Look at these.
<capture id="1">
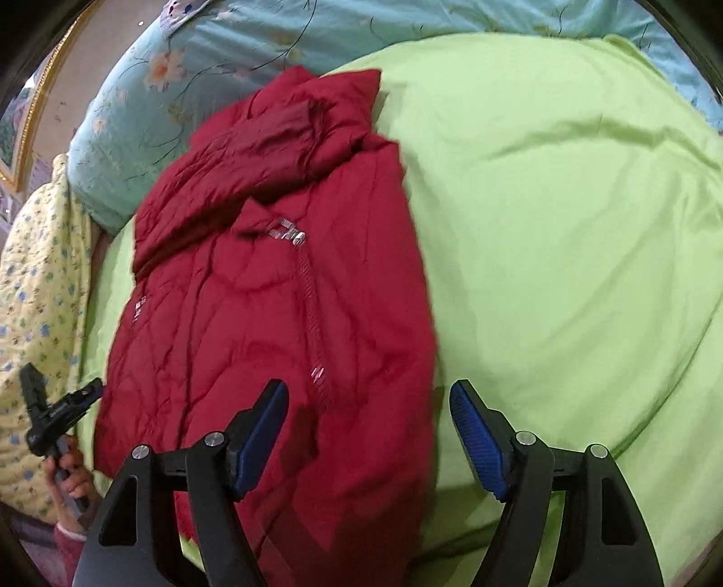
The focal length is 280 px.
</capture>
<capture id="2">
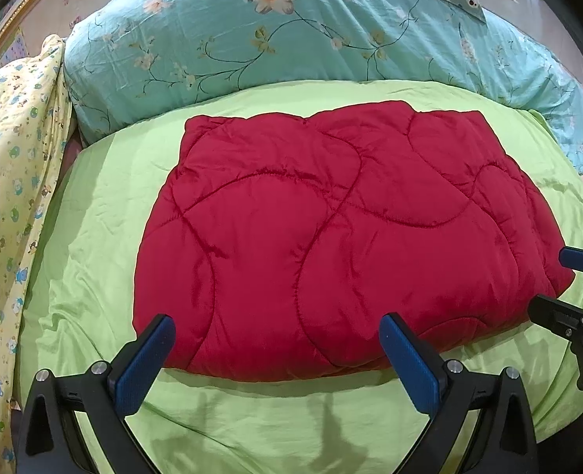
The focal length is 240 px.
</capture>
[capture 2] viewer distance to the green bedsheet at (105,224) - 32.4 centimeters
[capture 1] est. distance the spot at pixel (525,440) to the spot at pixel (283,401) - 9.1 centimeters
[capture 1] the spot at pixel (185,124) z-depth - 39.7 centimeters
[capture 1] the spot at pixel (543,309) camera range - 12.6 centimeters
